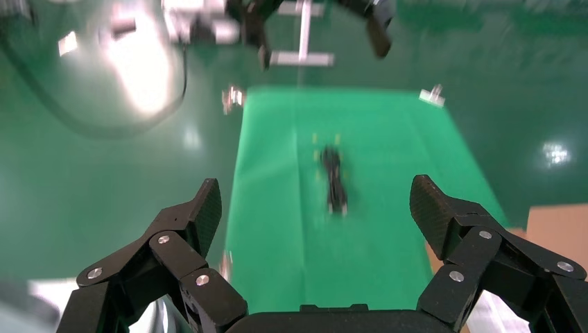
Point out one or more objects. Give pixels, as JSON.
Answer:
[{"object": "cable", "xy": [333, 182]}]

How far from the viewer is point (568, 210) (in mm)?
573

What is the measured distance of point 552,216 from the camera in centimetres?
56.9

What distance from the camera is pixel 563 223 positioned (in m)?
0.563
